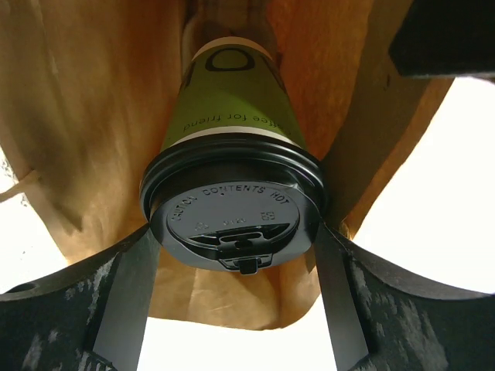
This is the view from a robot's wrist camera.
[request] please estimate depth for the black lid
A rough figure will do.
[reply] Approx. 0.12 m.
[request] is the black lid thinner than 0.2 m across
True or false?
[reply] True.
